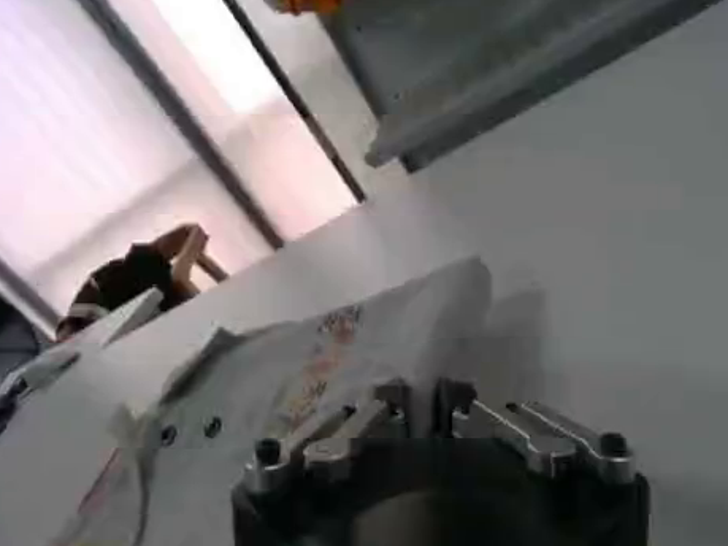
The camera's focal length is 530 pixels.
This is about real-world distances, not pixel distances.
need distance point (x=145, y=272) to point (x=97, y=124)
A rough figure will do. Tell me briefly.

Roughly 2 feet in a straight line.

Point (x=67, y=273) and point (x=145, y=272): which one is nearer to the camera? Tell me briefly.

I'd say point (x=145, y=272).

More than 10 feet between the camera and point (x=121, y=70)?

No

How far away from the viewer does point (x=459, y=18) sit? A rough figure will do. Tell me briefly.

Around 4 feet.

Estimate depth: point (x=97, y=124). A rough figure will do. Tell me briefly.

About 7 feet.

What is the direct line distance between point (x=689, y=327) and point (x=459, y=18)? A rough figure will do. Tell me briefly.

4 feet or so.

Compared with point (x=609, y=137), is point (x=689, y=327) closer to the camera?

Yes

